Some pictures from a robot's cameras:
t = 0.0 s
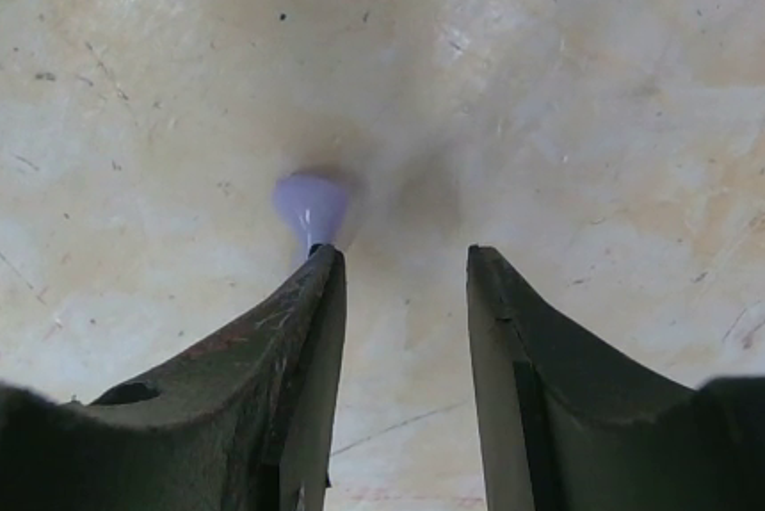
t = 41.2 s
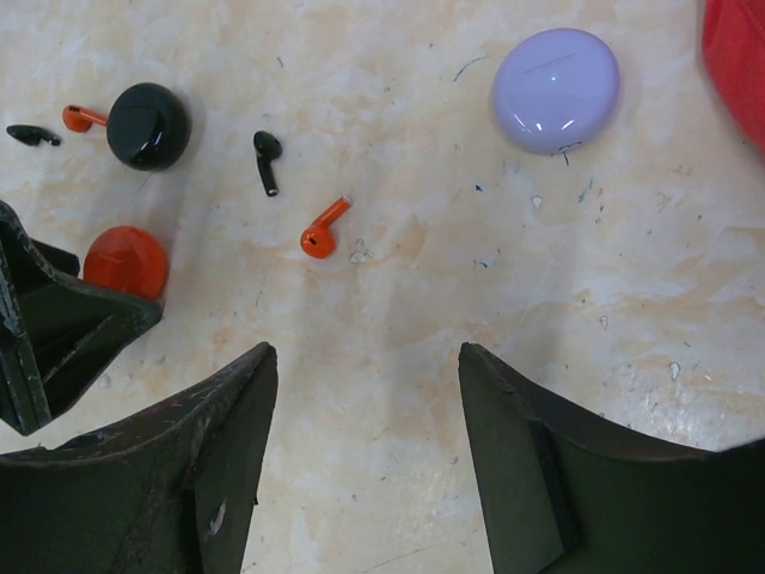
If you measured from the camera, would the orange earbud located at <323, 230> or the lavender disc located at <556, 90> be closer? the lavender disc
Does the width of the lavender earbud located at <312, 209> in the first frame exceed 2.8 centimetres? no
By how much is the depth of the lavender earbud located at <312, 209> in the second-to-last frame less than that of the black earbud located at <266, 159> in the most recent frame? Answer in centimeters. 9 centimetres
